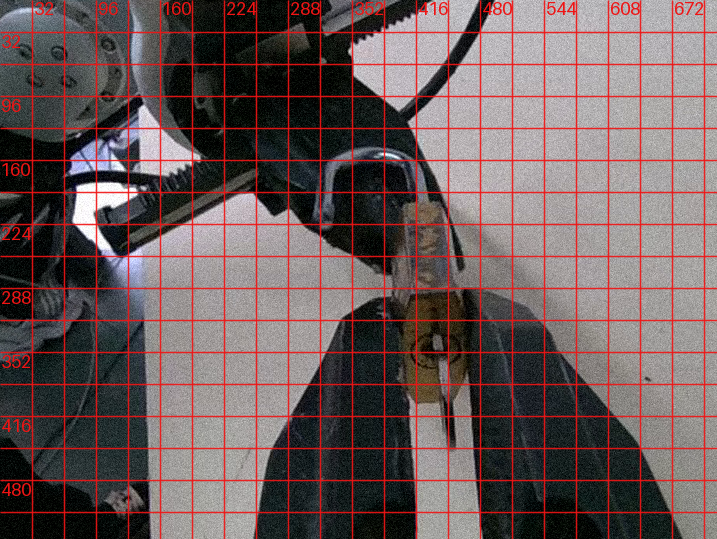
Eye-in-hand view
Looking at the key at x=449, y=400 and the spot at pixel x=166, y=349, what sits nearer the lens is the key at x=449, y=400.
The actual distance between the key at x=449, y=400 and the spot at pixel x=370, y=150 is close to 0.061m.
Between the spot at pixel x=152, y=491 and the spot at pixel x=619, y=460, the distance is 0.237m.
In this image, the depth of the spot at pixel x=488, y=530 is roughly 0.072m.
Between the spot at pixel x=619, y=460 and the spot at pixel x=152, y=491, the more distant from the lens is the spot at pixel x=152, y=491.
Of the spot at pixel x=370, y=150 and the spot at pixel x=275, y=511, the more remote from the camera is the spot at pixel x=370, y=150.
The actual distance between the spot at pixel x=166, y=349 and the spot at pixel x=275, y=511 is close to 0.267m.
